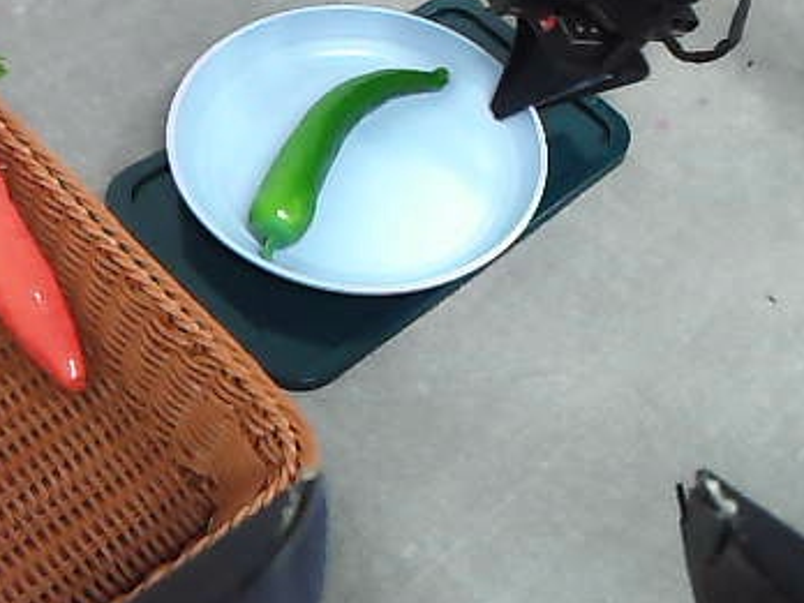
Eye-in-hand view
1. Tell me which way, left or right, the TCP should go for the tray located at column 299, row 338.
left
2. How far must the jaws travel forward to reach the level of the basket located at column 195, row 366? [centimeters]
29.0 cm
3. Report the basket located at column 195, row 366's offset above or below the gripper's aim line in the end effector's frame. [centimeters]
down: 11.1 cm
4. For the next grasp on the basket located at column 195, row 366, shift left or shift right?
left
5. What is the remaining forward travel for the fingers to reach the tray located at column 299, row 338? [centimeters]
35.9 cm
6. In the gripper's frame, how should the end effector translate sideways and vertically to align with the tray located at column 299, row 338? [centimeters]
left: 10.3 cm, down: 12.7 cm
